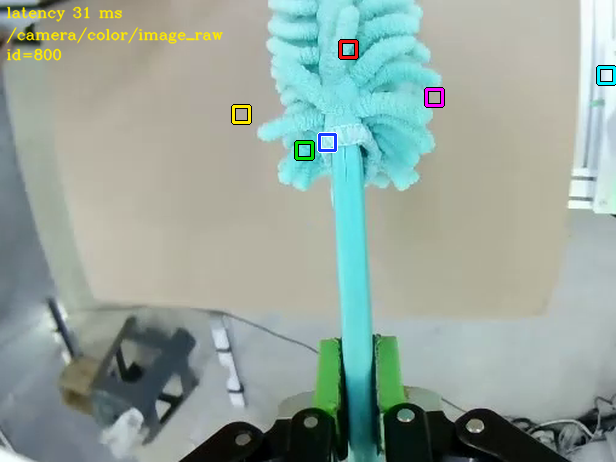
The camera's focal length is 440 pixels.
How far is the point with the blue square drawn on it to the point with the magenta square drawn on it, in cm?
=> 30.2 cm
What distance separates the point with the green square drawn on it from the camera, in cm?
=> 14.1 cm
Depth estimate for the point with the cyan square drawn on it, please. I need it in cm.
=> 45.0 cm
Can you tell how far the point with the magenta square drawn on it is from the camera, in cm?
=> 38.9 cm
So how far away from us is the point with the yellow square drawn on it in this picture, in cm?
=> 43.2 cm
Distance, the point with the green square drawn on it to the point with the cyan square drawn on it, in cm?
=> 52.3 cm
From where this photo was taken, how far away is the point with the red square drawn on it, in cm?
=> 12.6 cm
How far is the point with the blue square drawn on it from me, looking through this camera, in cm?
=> 12.7 cm
